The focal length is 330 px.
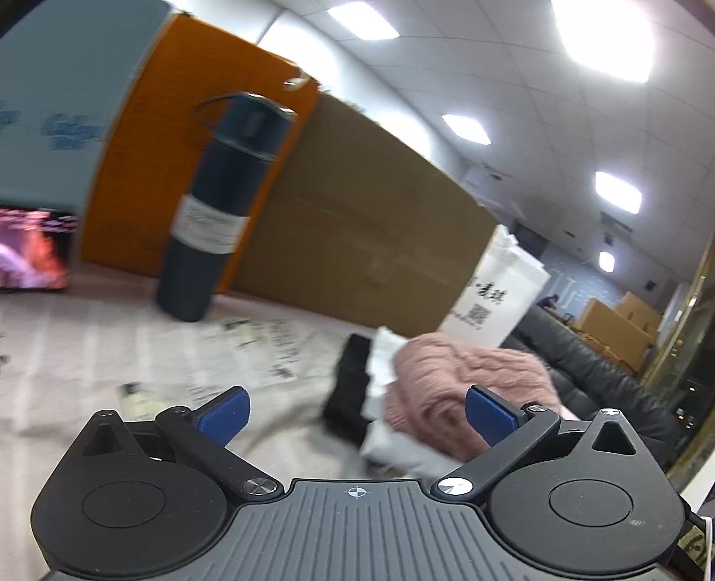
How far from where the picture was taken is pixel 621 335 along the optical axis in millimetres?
1414

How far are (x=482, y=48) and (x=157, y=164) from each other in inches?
119.47

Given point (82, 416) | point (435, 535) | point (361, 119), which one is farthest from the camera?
point (361, 119)

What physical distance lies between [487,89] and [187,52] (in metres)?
3.566

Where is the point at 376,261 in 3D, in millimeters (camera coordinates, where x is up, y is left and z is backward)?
(70, -27, -493)

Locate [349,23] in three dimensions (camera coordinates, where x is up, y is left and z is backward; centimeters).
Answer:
(303.3, 9.0, -260.3)

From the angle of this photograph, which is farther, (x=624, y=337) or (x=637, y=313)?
(x=637, y=313)

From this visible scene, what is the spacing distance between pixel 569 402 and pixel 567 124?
8.856 ft

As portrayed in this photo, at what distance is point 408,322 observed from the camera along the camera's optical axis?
0.593 metres

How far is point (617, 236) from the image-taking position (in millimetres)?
3799

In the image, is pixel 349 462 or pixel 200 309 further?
pixel 200 309

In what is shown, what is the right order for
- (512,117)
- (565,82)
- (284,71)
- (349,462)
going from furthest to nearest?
(512,117) → (565,82) → (284,71) → (349,462)

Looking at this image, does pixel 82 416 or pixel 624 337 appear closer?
pixel 82 416

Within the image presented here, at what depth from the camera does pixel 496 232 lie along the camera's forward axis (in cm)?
63.1

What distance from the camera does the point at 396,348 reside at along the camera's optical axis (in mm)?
415

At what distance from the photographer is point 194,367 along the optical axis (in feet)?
0.814

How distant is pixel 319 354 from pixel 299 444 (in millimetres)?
163

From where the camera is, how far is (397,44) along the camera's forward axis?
2738mm

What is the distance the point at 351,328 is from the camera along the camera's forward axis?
0.512 m

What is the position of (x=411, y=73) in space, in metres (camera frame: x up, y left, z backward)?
(2.829, -0.646, -3.278)

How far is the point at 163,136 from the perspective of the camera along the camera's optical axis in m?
0.261

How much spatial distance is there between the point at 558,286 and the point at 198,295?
246.21 inches

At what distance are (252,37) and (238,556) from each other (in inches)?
164.93
